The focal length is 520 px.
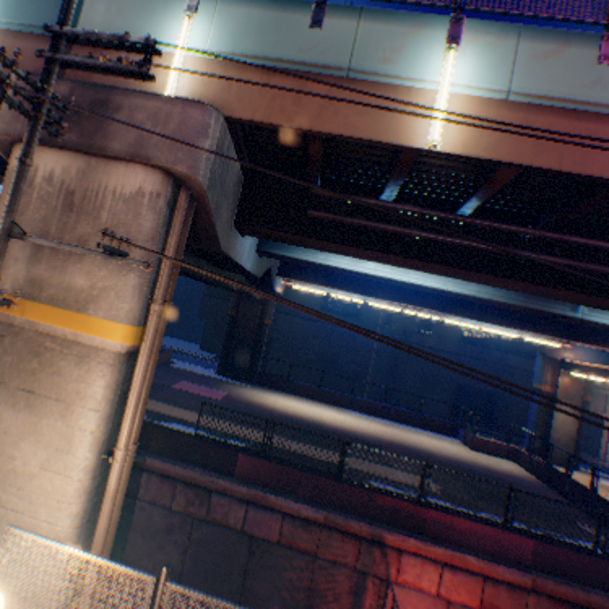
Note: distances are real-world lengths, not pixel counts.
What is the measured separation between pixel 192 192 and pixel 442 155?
4608mm

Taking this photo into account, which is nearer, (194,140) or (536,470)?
(194,140)

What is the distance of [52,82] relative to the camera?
23.3 ft

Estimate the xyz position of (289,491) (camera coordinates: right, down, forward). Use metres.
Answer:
(-0.63, 5.90, 17.87)

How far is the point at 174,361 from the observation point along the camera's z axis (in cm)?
4048

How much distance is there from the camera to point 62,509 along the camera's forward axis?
28.6ft

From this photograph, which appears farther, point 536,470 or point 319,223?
point 536,470

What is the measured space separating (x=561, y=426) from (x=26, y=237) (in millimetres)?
39008

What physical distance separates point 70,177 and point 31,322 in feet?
8.85

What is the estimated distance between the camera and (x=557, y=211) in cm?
1188

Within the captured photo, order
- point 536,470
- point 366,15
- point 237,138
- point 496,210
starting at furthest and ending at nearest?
point 536,470 > point 496,210 > point 237,138 > point 366,15

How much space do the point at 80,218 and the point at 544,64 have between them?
8.66 meters

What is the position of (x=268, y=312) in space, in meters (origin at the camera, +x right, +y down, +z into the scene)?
(-2.88, 0.42, 39.66)

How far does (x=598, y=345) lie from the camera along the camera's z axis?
29.4 meters

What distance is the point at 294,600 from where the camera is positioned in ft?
57.9

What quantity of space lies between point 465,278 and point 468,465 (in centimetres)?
1952

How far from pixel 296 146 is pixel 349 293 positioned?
20.7 m

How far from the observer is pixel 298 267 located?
2951 cm

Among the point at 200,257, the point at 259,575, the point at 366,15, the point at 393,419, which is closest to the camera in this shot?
the point at 366,15

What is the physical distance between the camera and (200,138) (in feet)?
28.9

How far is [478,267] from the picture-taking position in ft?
42.2

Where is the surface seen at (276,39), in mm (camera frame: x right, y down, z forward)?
(-527, -5117, 9488)

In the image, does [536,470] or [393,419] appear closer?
[536,470]
